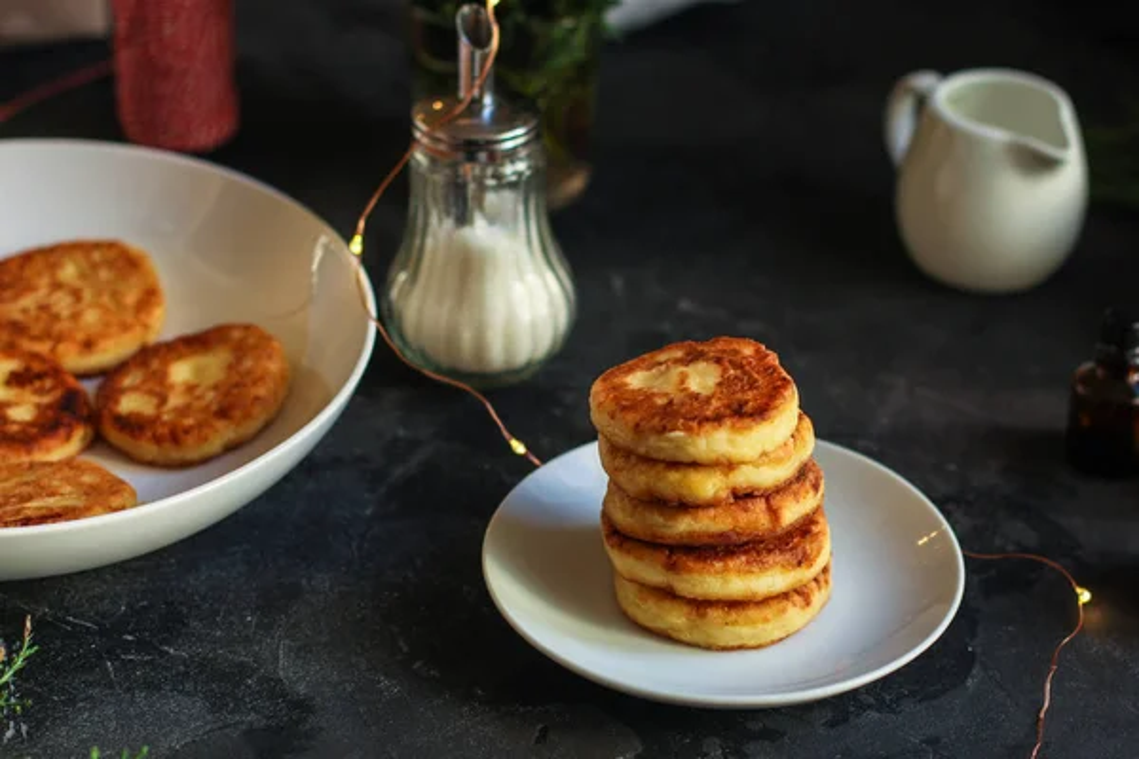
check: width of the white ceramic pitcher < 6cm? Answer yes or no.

No.

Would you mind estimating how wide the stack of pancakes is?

Approx. 7.5cm.

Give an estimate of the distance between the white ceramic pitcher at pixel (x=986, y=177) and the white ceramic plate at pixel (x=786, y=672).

Approx. 31.4cm.

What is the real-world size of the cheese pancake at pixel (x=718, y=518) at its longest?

Approx. 7.0cm.

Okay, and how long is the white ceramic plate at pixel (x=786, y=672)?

Approx. 16.9cm.

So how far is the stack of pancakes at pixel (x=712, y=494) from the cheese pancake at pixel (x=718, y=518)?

Approx. 0.9cm.

